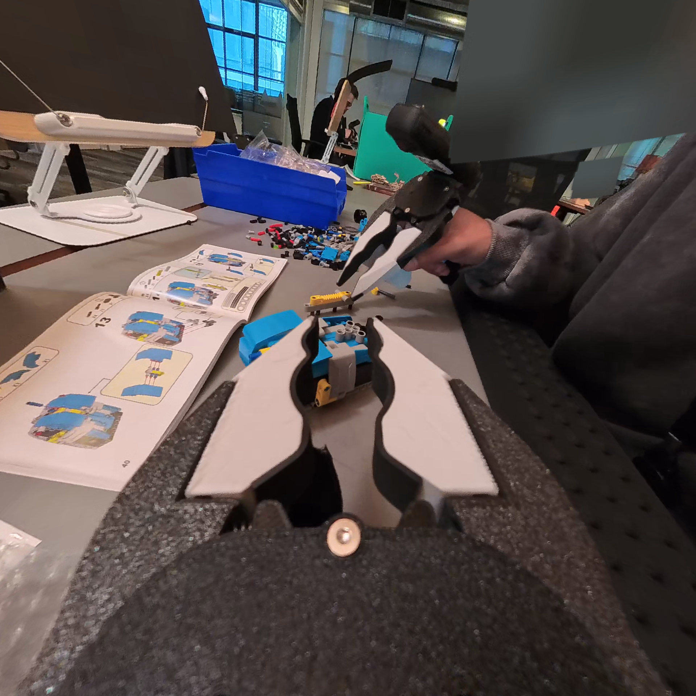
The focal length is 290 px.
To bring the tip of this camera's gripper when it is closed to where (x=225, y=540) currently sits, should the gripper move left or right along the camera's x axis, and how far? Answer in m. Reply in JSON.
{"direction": "left", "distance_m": 0.021}

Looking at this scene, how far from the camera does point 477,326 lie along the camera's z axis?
372 mm

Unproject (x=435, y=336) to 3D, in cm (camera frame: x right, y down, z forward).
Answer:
(10.9, -1.4, 36.4)

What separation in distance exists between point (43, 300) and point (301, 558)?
37.3 centimetres

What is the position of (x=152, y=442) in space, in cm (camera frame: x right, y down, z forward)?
(-12.4, 6.0, 18.5)

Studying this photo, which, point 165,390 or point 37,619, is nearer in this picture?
point 37,619

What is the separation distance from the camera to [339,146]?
2.552 m

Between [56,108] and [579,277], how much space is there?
607 mm

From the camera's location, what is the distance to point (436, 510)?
0.064 metres

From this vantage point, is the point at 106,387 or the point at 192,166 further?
the point at 192,166

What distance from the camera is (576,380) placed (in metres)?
0.311

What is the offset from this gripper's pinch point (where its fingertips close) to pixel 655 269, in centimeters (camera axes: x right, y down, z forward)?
(25.8, -5.1, 9.3)

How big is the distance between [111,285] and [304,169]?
0.481 m

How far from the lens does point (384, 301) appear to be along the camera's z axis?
41.5 centimetres

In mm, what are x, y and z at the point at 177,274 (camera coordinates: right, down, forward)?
(-196, -84, 334)

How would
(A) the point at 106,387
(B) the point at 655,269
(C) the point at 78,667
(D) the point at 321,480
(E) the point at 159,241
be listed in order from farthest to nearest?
(E) the point at 159,241
(B) the point at 655,269
(A) the point at 106,387
(D) the point at 321,480
(C) the point at 78,667

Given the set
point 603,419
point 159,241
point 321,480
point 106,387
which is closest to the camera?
point 321,480

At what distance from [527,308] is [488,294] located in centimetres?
5.5

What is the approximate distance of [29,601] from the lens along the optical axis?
0.345ft

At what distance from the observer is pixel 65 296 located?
0.949 feet

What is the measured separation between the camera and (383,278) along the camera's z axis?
0.325m

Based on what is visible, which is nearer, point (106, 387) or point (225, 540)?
point (225, 540)

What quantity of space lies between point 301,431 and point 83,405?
20.1cm

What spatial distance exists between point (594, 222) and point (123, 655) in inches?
20.15

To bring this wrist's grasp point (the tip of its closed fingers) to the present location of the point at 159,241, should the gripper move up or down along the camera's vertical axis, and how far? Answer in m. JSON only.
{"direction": "up", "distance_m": 0.142}

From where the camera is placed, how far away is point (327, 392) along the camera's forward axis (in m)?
0.217

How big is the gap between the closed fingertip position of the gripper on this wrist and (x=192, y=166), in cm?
90.0
